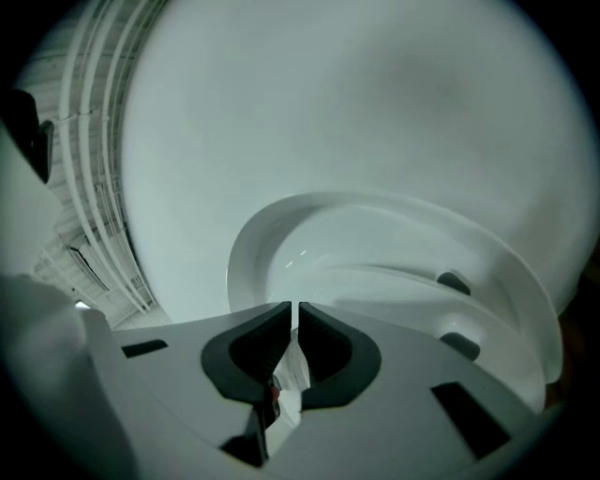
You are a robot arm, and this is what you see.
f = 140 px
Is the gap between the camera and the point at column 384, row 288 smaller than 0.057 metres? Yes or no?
No.

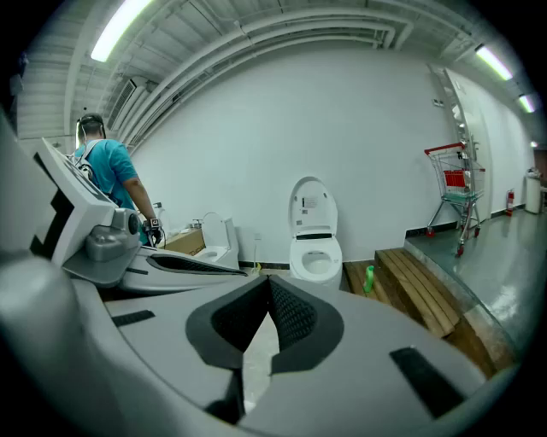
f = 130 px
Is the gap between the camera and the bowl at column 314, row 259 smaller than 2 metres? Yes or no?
Yes.

